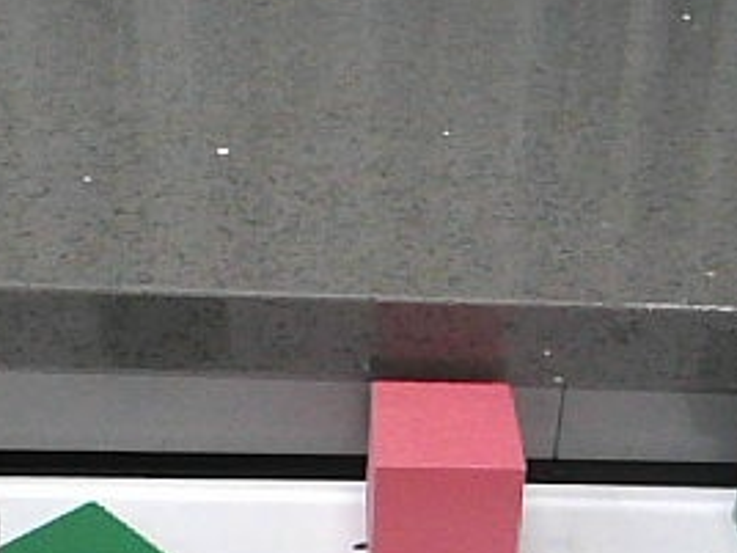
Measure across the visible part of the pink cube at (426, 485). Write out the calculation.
Real span ≈ 5.9 cm
Opposite edges: (369, 485), (521, 485)
Span in the image = 521 − 369 = 152 px
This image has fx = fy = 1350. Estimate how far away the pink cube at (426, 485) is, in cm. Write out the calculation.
Distance from the camera = focal length × real span ÷ span in the image = 1350 × 5.9 ÷ 152 = 52.4 cm
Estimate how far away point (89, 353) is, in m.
0.576
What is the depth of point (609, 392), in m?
0.593
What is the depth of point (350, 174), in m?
0.682
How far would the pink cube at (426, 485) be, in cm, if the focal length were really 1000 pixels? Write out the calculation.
Distance from the camera = focal length × real span ÷ span in the image = 1000 × 5.9 ÷ 152 = 38.8 cm
